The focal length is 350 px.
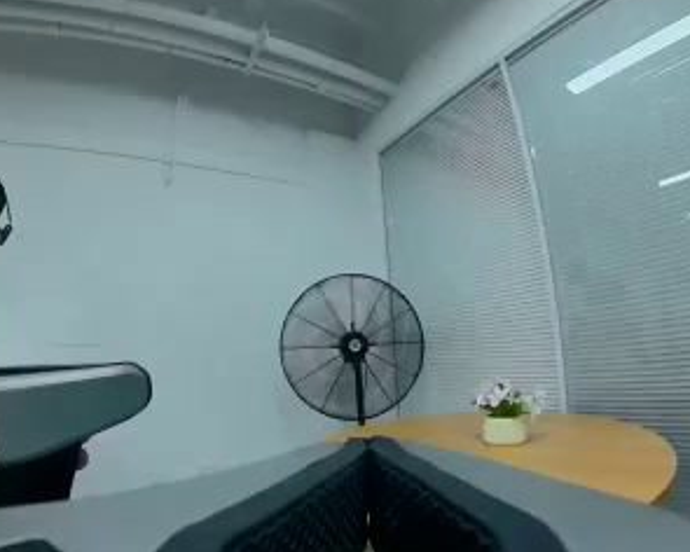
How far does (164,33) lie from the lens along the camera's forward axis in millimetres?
1685

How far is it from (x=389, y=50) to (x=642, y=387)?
275.6 centimetres

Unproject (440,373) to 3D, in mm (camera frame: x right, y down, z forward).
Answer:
(522, 539, 1865)

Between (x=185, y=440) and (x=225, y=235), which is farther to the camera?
(x=225, y=235)

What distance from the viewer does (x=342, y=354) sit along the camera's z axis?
1.934 m

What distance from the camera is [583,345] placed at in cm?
120.0

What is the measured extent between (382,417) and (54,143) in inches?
103.96

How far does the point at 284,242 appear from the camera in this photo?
228.9 cm

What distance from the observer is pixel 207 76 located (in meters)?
2.282

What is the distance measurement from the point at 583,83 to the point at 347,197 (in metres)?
1.733

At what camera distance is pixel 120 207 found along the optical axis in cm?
186.5

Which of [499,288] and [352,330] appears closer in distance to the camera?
[499,288]

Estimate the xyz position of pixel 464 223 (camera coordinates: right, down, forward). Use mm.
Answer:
(636, -280, 1801)

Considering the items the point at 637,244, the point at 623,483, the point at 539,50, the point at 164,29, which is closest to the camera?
the point at 623,483

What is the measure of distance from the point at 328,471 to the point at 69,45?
119.65 inches

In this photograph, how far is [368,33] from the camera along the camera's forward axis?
2.636 meters

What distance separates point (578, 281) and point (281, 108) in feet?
7.602

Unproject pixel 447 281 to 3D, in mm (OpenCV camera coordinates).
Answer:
(562, 34, 1873)

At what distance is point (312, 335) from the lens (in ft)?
6.345

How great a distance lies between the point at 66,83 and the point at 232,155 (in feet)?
4.049

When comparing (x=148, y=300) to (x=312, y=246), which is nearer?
(x=148, y=300)

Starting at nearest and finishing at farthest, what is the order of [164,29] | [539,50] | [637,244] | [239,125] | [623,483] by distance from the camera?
[623,483] → [637,244] → [539,50] → [164,29] → [239,125]

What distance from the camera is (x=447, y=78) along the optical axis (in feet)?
6.364
